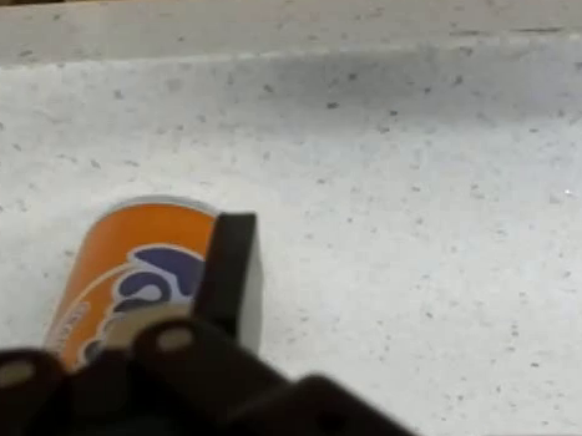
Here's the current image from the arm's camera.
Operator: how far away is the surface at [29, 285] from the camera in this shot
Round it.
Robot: 30cm
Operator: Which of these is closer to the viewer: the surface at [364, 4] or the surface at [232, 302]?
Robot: the surface at [232, 302]
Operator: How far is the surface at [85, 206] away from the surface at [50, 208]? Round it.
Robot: 1cm
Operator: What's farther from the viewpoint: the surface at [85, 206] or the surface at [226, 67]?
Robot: the surface at [85, 206]
